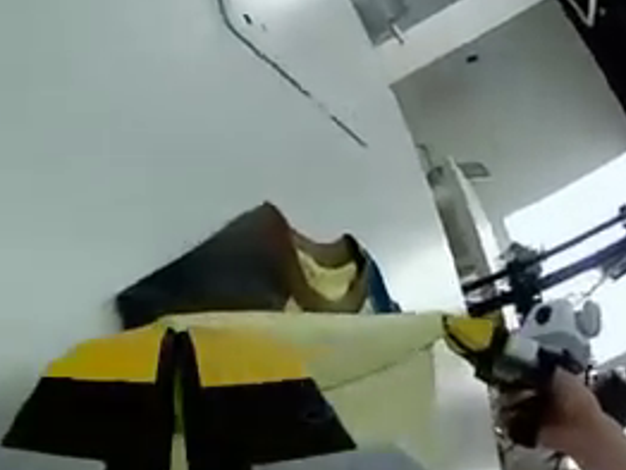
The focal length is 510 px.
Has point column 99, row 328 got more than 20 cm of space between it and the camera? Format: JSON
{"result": false}
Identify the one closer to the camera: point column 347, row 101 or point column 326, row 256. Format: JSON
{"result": "point column 326, row 256"}
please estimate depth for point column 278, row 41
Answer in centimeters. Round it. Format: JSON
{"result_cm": 43}
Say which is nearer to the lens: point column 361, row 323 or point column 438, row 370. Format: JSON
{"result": "point column 361, row 323"}
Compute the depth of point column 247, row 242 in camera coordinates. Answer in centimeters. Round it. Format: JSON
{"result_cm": 23}
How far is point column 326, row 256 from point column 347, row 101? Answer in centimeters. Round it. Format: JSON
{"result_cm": 32}
